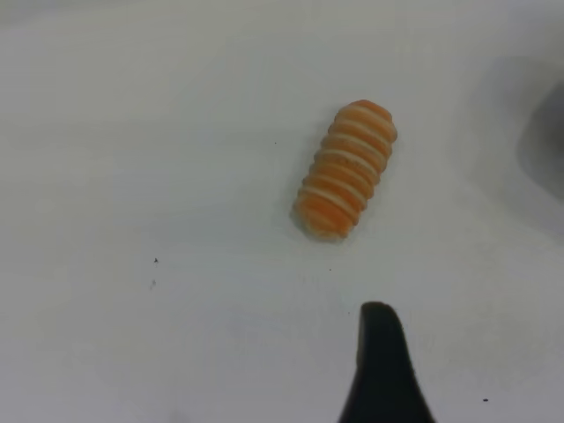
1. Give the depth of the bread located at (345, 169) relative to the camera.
Looks like 0.479 meters.
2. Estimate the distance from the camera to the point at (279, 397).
Estimated at 0.432 meters.
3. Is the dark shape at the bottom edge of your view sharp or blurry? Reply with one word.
Blurry
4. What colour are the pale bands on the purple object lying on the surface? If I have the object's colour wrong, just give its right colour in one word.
Orange
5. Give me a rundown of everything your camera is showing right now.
An orange, oblong object with pale ridged bands lies on a plain whitish surface marked with a few small dark specks. A dark, blurry finger-like shape, probably part of your gripper, pokes up from the bottom edge. Another dark, rounded shape is partly cut off at the right edge.
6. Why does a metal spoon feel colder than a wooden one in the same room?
Metal conducts heat away from your hand faster than wood does, so it feels colder even at the same temperature.
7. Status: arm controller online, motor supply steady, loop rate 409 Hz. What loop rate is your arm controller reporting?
The arm controller is reporting a loop rate of 409 Hz.
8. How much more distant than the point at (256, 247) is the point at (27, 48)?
Estimated 0.079 meters.
